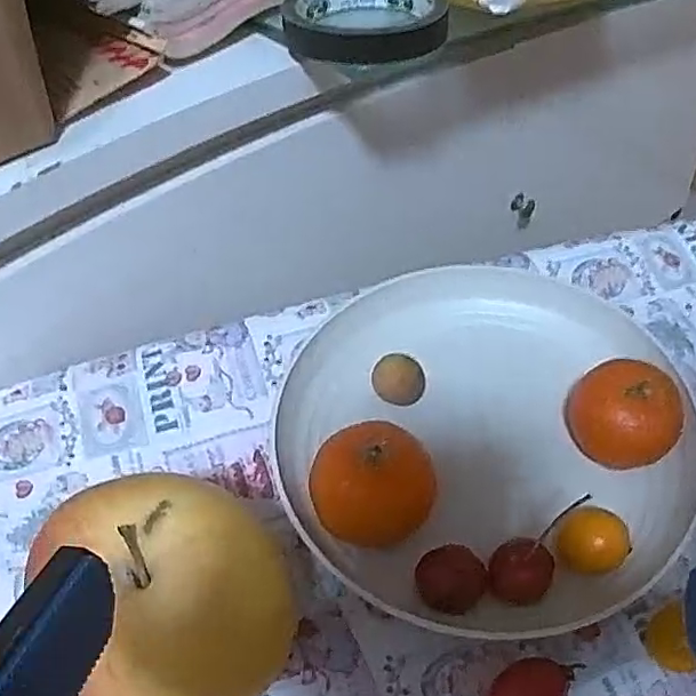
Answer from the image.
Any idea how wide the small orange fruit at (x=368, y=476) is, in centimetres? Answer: It's about 4.9 cm across.
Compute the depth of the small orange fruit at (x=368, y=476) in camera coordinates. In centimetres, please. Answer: It's roughly 26.5 cm from the lens.
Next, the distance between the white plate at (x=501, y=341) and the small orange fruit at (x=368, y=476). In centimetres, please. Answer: Around 12.5 cm.
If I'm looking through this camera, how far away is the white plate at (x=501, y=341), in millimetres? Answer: I'd estimate 358 mm.
